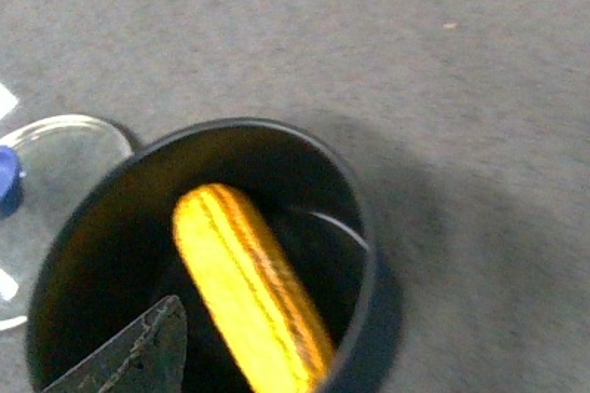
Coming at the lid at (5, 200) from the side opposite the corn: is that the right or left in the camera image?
Left.

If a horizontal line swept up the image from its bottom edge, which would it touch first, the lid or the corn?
The corn.

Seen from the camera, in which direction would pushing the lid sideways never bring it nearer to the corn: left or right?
Left.

